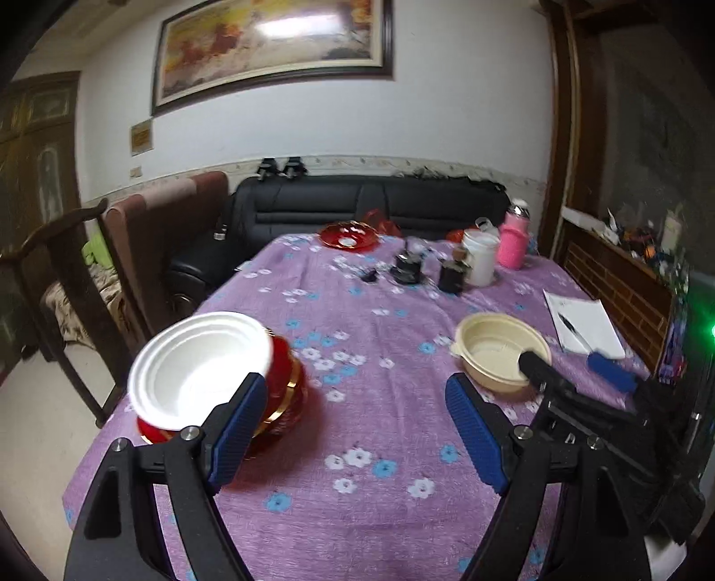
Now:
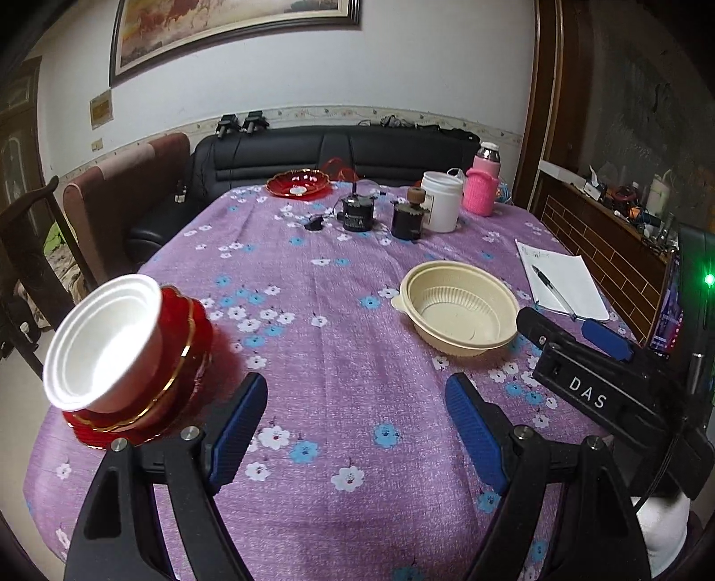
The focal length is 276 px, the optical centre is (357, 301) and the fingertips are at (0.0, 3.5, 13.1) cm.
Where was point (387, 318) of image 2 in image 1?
[442, 362]
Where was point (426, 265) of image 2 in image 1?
[474, 317]
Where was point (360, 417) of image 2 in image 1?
[429, 440]
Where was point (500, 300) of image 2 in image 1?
[534, 345]
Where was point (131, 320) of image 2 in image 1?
[220, 351]
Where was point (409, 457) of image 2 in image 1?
[468, 470]
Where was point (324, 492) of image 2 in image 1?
[403, 499]
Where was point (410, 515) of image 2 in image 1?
[471, 515]
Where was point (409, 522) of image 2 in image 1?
[470, 520]
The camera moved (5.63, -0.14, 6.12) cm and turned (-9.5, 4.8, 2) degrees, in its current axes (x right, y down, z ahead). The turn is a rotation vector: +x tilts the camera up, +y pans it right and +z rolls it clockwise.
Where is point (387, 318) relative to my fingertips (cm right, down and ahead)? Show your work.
In image 1: (442, 362)
Lens distortion: too large to triangulate
Estimated depth ≈ 33.1 cm
Right of the camera = (x - centre x) · depth / focal length = (387 - 357) · 33.1 / 276 = 3.6 cm
Down from the camera = (y - centre y) · depth / focal length = (318 - 301) · 33.1 / 276 = 2.0 cm
From the fingertips = (right, down, depth) - fingertips = (3.6, 2.0, 33.1) - (0.0, 3.5, 13.1) = (3.6, -1.5, 20.0) cm
Would the fingertips close on that exact spot? no
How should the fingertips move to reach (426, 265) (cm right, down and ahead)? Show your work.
In image 1: (474, 317)
Lens distortion: too large to triangulate
Estimated depth ≈ 34.3 cm
Right of the camera ≈ 8.9 cm
Down from the camera ≈ -4.6 cm
From the fingertips = (right, down, depth) - fingertips = (8.9, -4.6, 34.3) - (0.0, 3.5, 13.1) = (8.9, -8.1, 21.2) cm
Would the fingertips close on that exact spot? no
